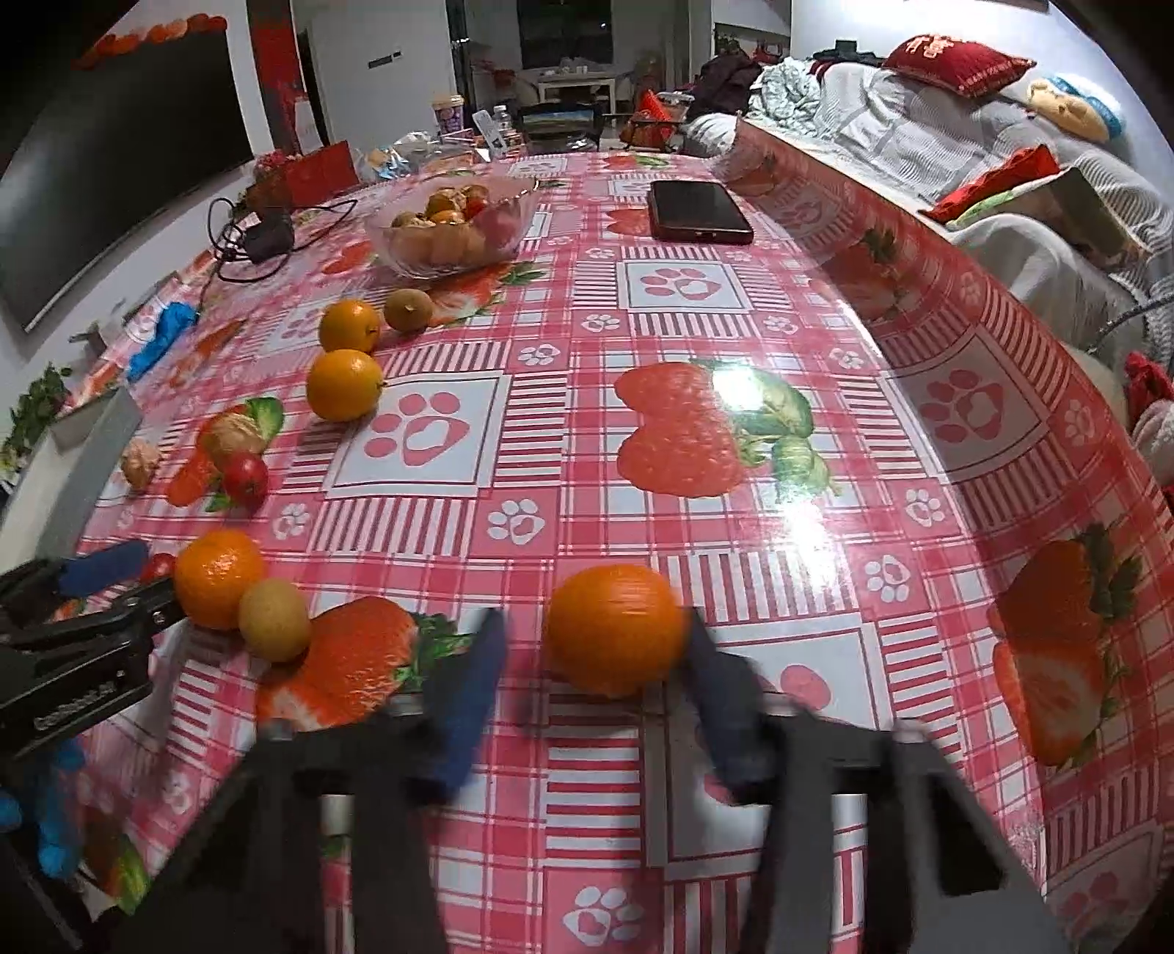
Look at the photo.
How much jaw opening does the orange fruit located at (613, 637) require? Report lengths in cm. 3.4 cm
How much distance lies between the orange fruit located at (613, 637) and the tan fruit located at (271, 617), point to point? Report lengths in cm. 10.2 cm
Depth comparison between the orange fruit located at (613, 637) and the phone located at (687, 210): which is farther? The phone
